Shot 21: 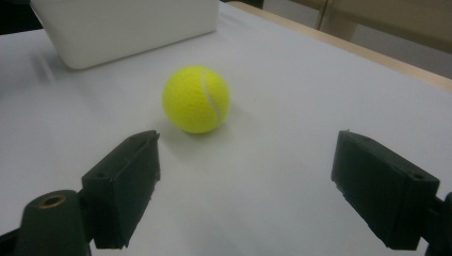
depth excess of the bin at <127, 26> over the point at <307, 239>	16 centimeters
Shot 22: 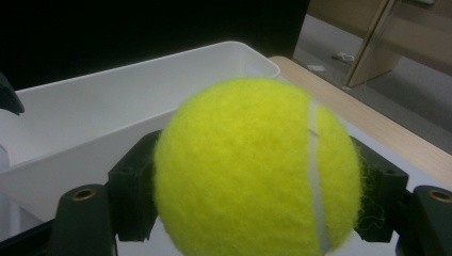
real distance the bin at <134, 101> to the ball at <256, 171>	26 centimeters
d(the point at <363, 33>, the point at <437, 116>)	70 centimeters
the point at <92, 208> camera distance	6 centimeters
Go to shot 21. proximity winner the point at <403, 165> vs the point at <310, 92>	the point at <403, 165>
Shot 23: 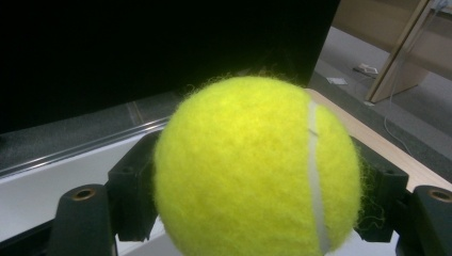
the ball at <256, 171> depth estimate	5 centimeters
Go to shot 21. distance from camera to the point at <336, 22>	172 centimeters
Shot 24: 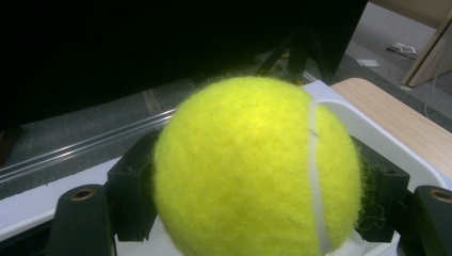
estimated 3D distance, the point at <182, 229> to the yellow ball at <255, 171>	3 centimeters
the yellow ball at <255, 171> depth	5 centimeters
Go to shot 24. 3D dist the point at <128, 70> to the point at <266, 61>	75 centimeters
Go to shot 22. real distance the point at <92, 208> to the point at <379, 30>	171 centimeters
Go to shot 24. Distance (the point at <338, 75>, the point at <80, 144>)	152 centimeters
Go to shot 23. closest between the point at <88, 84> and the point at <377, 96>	the point at <88, 84>
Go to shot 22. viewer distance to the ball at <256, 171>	5 centimeters
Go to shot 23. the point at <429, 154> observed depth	123 centimeters
